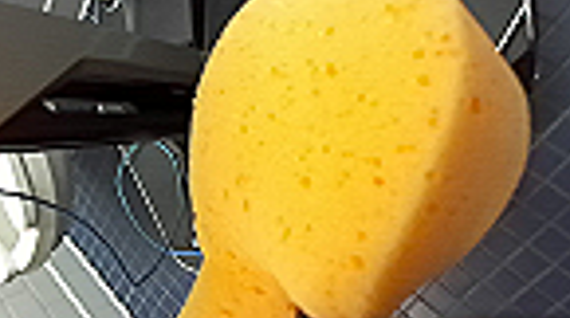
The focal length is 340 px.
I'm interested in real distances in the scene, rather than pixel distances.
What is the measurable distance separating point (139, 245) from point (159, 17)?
2.402 feet

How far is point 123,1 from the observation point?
0.605 meters

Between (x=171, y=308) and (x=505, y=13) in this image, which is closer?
(x=505, y=13)

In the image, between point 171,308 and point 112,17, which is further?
point 171,308

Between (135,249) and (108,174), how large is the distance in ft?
0.827

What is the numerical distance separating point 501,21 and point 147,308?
1148mm

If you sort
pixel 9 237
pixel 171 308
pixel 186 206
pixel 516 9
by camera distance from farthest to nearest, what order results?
pixel 171 308
pixel 9 237
pixel 186 206
pixel 516 9

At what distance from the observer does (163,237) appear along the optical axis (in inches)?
22.14

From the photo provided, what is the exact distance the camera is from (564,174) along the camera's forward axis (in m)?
0.583

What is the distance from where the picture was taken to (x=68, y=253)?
1.174m

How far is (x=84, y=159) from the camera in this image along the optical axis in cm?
110.6

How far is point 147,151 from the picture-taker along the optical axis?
578 mm

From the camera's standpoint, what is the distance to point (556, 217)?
0.596m

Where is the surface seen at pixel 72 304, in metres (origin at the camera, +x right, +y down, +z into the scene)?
(-0.667, 0.458, 1.042)

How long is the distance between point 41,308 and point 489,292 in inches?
46.29

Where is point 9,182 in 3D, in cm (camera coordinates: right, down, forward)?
(-47.1, 4.0, 56.4)

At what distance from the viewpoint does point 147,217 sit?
57.7 centimetres
